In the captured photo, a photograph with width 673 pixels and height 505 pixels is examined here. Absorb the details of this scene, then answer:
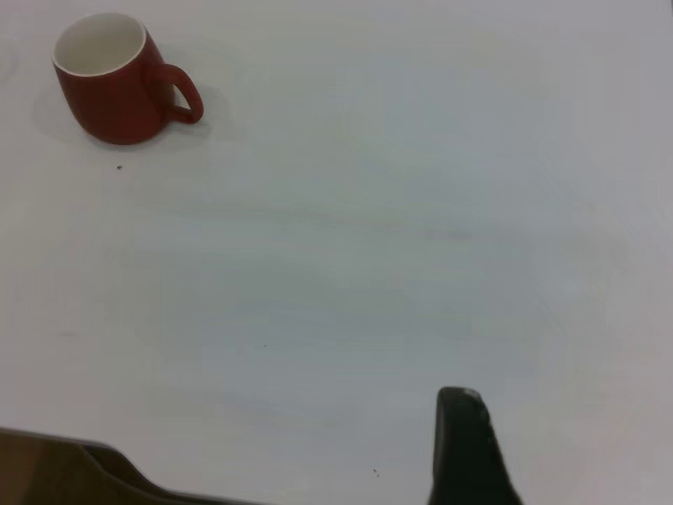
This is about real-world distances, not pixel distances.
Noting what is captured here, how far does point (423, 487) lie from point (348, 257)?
19.1 cm

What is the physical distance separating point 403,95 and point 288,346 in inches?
11.01

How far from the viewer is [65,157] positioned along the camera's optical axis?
602 mm

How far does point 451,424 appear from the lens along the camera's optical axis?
0.352ft

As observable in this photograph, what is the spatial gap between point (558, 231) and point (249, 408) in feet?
0.963

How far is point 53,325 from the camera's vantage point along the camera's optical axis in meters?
0.518

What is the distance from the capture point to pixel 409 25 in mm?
672

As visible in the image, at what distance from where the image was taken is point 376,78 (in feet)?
2.091

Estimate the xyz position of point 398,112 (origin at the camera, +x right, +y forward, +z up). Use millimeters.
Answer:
(64, 615, 140)

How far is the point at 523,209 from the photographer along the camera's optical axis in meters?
0.555

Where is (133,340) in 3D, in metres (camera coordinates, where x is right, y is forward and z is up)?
(-0.156, 0.509, -0.065)

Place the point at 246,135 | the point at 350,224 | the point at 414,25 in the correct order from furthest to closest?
the point at 414,25, the point at 246,135, the point at 350,224

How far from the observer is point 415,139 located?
598 millimetres

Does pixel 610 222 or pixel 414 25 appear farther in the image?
pixel 414 25

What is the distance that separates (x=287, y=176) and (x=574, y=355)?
28.5cm

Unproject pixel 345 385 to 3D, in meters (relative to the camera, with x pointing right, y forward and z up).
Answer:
(0.011, 0.484, -0.097)

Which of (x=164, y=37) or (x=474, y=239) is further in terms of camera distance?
(x=164, y=37)

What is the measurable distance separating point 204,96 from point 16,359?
29.7 cm

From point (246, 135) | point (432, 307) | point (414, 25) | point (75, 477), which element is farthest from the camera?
point (414, 25)

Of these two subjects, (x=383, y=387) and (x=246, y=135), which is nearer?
(x=383, y=387)

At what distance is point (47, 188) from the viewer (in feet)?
1.918

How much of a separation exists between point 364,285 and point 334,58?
0.261 m

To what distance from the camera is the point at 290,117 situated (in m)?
0.617
